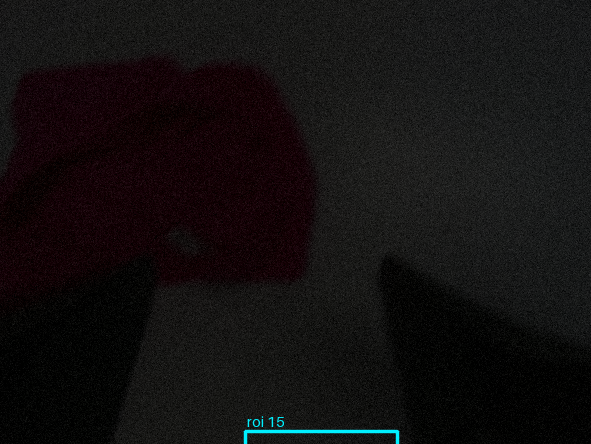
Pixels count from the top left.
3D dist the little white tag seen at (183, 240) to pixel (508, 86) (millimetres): 213
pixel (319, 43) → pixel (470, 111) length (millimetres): 110
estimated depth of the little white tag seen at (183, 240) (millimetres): 264
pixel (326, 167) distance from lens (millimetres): 276
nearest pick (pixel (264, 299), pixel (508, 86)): pixel (508, 86)
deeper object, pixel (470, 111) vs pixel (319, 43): pixel (319, 43)
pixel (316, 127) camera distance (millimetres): 280
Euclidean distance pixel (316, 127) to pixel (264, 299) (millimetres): 122
